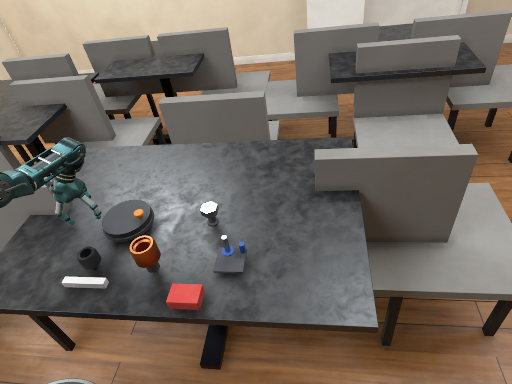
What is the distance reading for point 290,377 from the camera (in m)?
1.502

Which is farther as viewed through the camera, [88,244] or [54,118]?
[54,118]

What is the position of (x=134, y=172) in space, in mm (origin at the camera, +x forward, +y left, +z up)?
(1496, 517, 83)

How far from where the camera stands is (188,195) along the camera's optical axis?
1.336 m

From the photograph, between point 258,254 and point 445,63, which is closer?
point 258,254

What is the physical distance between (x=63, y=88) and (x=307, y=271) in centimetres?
186.2

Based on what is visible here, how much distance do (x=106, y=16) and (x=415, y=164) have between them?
4.098 metres

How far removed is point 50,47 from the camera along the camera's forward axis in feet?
14.229

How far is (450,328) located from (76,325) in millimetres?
1820

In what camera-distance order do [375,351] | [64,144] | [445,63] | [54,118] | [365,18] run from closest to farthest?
[64,144]
[375,351]
[445,63]
[54,118]
[365,18]

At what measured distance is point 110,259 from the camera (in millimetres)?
1144

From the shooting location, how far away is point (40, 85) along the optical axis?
2.076m

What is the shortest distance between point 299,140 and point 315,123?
1.553 metres

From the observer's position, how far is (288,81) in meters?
2.614

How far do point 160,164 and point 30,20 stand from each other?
12.934 ft

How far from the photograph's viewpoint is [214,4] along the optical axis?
3.783m

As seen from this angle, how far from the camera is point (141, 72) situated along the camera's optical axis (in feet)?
7.753

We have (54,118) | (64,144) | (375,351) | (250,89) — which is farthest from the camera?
(250,89)

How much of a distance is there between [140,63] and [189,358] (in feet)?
6.444

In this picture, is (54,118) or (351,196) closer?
(351,196)

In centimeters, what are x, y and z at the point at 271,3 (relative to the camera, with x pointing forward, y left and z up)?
(370.9, -16.4, 198.9)

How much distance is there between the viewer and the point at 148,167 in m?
1.511

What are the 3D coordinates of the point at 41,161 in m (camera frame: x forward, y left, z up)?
(0.992, 0.605, 0.086)
